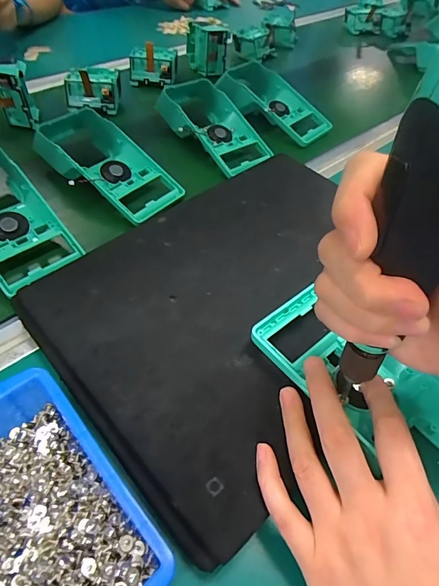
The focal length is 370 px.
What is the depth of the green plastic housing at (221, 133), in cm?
51.1
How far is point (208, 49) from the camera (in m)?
0.634
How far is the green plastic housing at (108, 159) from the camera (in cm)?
43.5
